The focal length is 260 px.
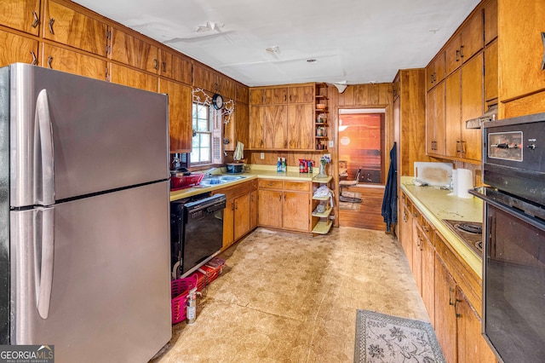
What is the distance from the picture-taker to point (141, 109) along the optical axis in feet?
5.13

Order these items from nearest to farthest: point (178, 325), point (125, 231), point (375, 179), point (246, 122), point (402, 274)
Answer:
point (125, 231)
point (178, 325)
point (402, 274)
point (246, 122)
point (375, 179)

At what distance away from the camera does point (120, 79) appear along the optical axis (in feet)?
7.82

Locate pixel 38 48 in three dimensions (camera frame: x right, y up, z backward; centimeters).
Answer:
(-162, 92, -183)

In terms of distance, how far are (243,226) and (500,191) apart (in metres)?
3.49

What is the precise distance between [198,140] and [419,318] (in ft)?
11.2

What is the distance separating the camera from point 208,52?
307 cm

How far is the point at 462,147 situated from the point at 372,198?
4929mm

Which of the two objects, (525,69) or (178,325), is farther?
(178,325)

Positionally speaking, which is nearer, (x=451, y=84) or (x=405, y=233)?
(x=451, y=84)

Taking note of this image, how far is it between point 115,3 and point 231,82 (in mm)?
2355

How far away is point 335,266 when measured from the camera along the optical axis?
320 centimetres

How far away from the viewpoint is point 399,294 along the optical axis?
2.56 metres

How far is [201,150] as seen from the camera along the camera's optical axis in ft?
13.3

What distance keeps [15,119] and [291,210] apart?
3.55m

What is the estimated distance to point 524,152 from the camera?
68 centimetres

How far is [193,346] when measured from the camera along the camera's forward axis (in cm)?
189

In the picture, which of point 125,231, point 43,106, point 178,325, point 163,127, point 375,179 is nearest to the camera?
point 43,106

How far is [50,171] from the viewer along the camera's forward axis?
1.09 m

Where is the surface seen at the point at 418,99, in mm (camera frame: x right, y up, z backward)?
(1956, 1100, -3537)

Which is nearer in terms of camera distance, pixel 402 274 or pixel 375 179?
pixel 402 274

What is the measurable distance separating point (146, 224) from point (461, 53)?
2866 millimetres

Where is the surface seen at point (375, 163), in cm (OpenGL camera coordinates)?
(337, 60, -866)
